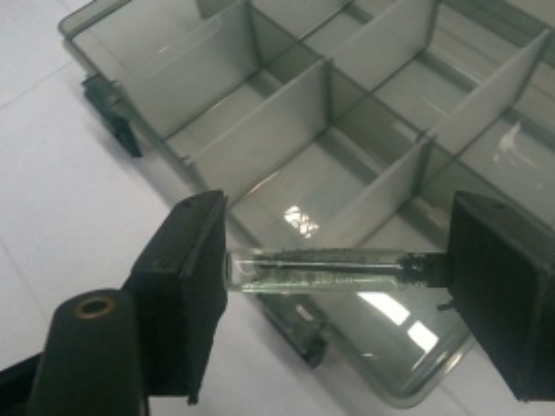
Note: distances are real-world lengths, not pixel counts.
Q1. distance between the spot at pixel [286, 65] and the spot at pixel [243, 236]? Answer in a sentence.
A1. The spot at pixel [286, 65] and the spot at pixel [243, 236] sit about 7 centimetres from each other.

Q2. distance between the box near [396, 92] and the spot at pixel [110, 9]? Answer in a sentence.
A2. Taking depth into account, the box near [396, 92] and the spot at pixel [110, 9] are 13 centimetres apart.

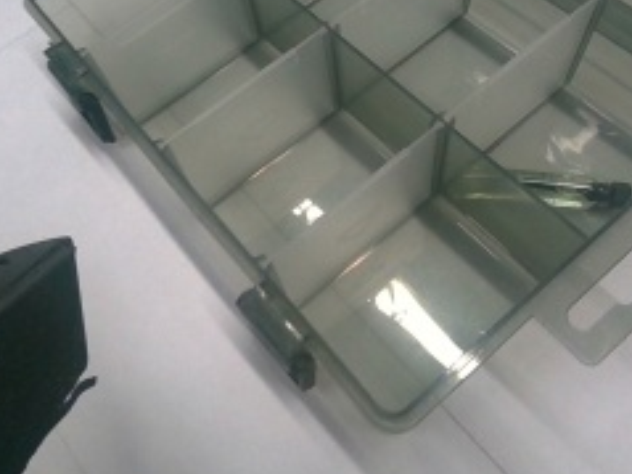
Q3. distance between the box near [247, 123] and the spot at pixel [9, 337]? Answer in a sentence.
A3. The box near [247, 123] and the spot at pixel [9, 337] sit about 12 centimetres from each other.

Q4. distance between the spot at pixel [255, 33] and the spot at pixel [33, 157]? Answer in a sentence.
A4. Taking depth into account, the spot at pixel [255, 33] and the spot at pixel [33, 157] are 10 centimetres apart.

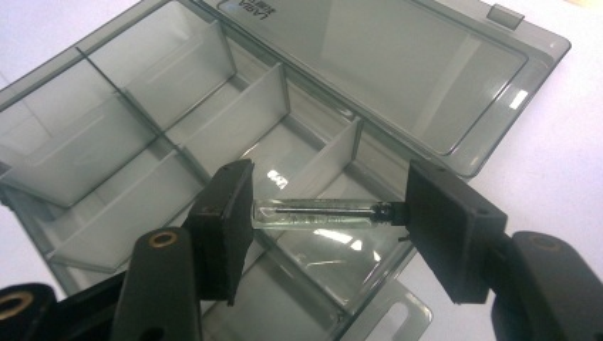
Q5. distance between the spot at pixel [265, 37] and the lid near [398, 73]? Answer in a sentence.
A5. The spot at pixel [265, 37] and the lid near [398, 73] sit about 9 centimetres from each other.

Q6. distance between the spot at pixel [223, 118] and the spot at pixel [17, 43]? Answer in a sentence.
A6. Taking depth into account, the spot at pixel [223, 118] and the spot at pixel [17, 43] are 21 centimetres apart.

